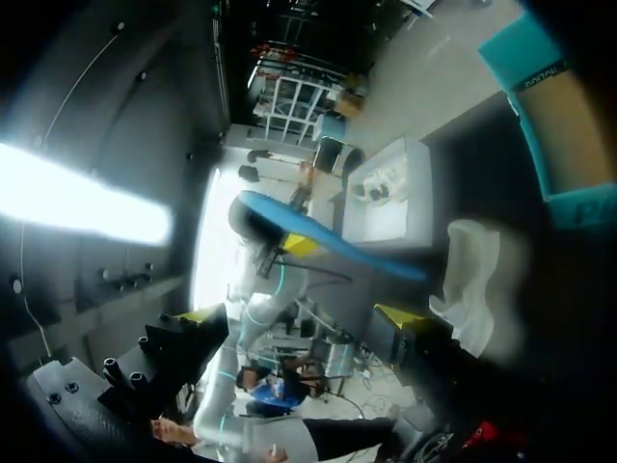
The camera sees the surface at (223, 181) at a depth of 15 feet.
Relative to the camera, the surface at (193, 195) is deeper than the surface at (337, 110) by 5 feet.
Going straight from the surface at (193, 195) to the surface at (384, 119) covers 14 feet.
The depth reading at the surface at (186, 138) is 12 feet.
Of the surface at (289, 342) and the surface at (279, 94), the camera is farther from the surface at (279, 94).
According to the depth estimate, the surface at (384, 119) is 7 feet from the camera.
